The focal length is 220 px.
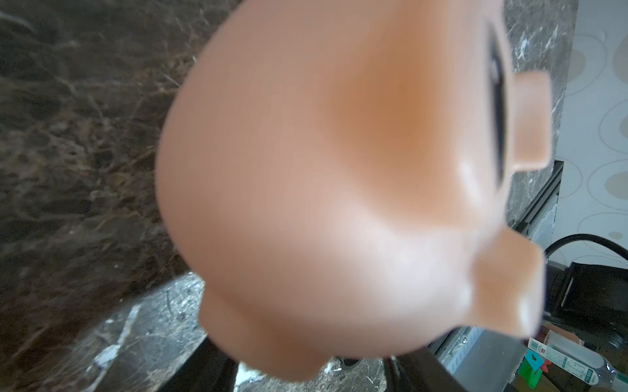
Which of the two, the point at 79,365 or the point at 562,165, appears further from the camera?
the point at 562,165

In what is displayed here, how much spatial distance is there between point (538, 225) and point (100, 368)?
0.67 meters

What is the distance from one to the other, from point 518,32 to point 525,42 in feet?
0.09

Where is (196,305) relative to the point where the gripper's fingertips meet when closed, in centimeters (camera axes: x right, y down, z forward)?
(-6.1, 0.5, 2.2)

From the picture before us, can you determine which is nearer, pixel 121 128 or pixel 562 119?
pixel 121 128

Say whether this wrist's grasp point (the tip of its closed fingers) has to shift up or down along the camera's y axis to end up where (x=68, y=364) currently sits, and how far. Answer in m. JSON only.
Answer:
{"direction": "down", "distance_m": 0.017}

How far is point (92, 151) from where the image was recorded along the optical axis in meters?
0.09

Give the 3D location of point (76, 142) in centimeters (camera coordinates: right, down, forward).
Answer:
(-8.8, -1.9, 8.2)

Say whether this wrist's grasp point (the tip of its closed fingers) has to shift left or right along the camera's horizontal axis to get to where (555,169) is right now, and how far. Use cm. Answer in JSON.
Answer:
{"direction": "right", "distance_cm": 53.1}

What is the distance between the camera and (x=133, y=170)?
9.3 cm

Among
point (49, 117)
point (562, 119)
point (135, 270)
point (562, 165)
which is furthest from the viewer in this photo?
point (562, 165)

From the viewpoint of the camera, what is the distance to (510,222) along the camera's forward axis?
37.3 centimetres

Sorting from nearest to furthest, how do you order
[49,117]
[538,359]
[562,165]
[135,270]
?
[49,117], [135,270], [562,165], [538,359]

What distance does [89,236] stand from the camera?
3.52 inches

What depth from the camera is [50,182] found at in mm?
81

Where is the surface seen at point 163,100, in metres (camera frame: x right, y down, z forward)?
(-0.063, -0.038, 0.094)

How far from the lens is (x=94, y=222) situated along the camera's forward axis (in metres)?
0.09

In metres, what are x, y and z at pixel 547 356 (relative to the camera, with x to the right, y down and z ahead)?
(0.612, 0.388, 0.565)

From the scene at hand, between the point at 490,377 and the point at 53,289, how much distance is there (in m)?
0.71

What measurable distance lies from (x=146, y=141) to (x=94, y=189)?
26mm

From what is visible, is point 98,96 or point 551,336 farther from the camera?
point 551,336

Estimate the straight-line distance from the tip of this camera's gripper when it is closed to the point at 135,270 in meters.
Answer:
0.08

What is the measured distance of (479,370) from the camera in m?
0.42

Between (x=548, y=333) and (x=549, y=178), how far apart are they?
0.43 m

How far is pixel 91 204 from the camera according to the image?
0.09 m

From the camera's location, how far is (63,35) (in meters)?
0.08

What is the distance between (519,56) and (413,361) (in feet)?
1.21
